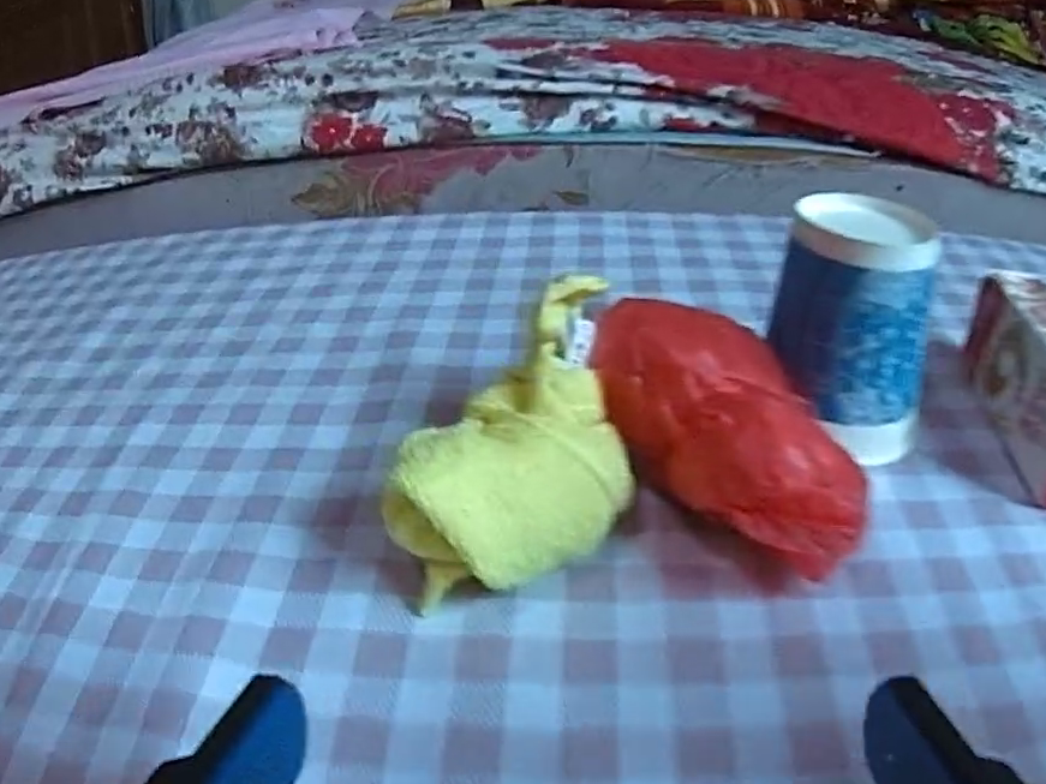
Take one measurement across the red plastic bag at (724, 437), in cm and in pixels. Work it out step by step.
Actual size: about 10.4 cm
Endpoints: (619, 299), (829, 575)
Size in pixels = sqrt((829 - 619)^2 + (575 - 299)^2) = 347 px
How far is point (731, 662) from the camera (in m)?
0.20
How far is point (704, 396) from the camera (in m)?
0.20
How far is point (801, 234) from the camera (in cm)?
23.0
